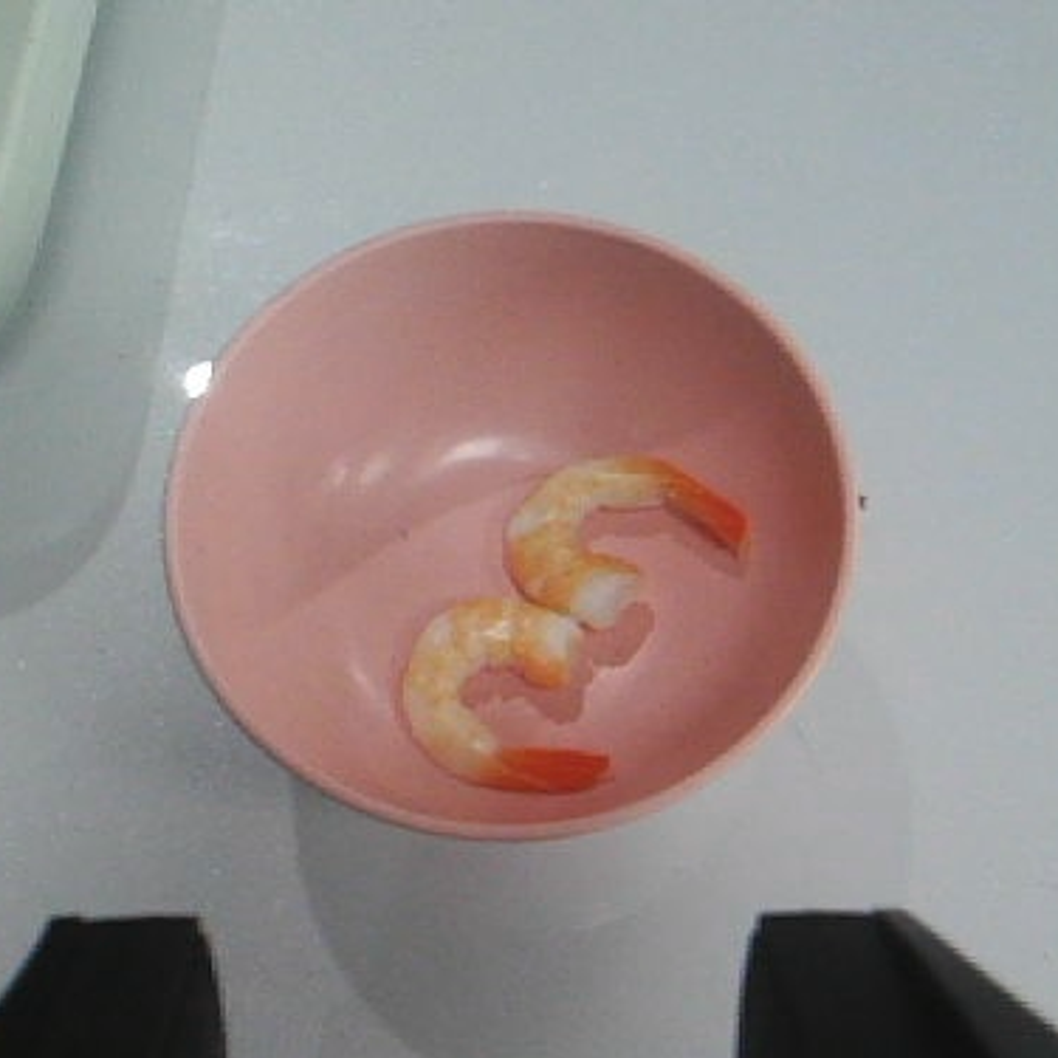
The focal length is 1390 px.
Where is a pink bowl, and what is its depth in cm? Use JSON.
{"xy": [466, 354], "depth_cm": 32.0}
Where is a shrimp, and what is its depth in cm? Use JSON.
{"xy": [492, 633], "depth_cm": 31.4}
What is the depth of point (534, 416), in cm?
33.0
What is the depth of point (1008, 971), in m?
0.297
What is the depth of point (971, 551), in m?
0.333
